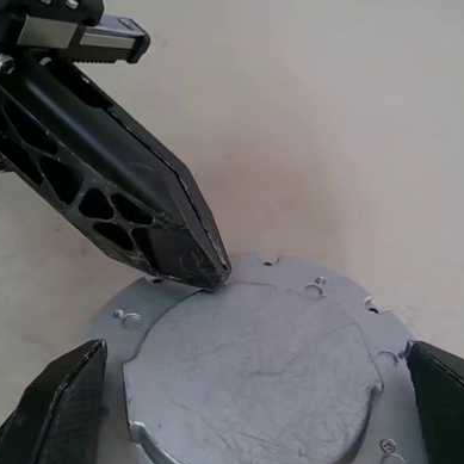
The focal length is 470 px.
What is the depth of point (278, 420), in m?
0.09
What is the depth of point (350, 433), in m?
0.09
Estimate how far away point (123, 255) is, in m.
0.12
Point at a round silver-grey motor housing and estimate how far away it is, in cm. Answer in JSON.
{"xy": [261, 447], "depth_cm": 8.9}
